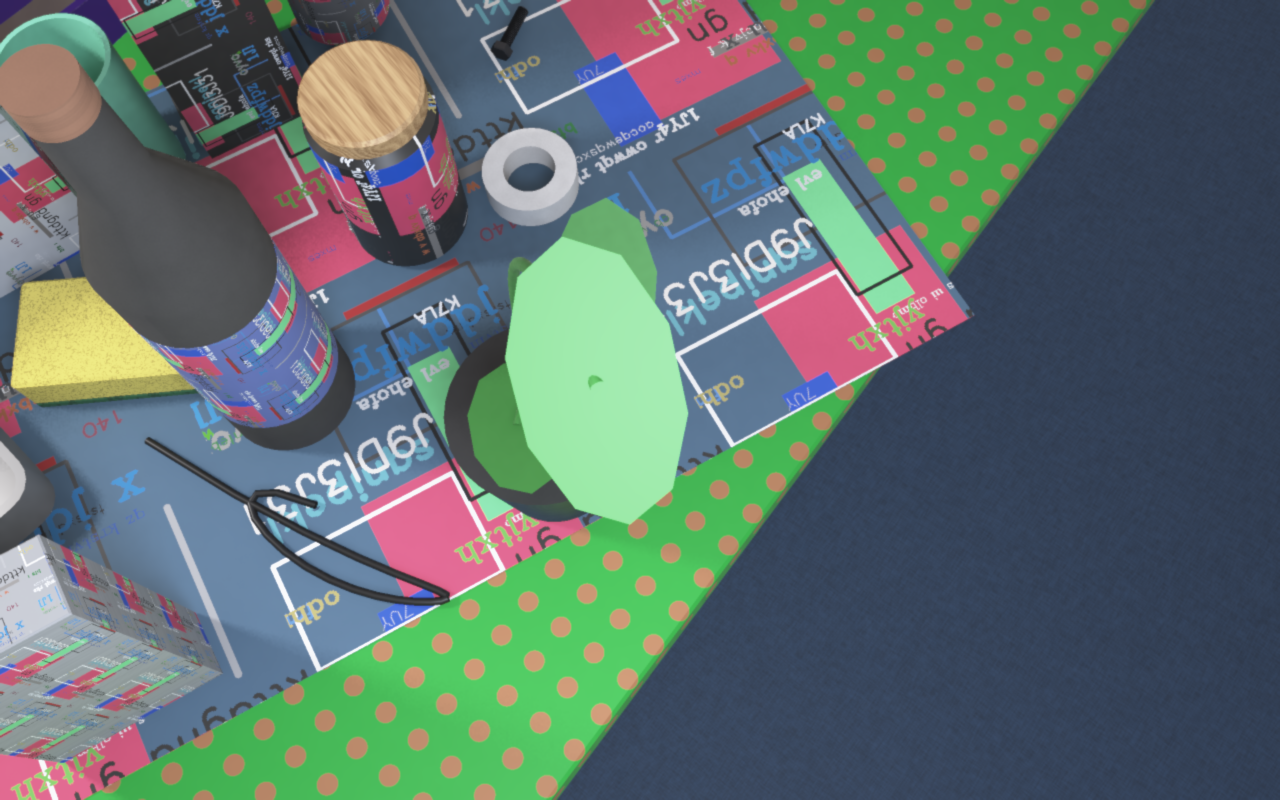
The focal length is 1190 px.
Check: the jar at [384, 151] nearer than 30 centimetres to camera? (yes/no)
no

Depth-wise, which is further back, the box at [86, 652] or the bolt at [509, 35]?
the bolt

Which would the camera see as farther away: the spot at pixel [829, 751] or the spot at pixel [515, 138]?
the spot at pixel [829, 751]

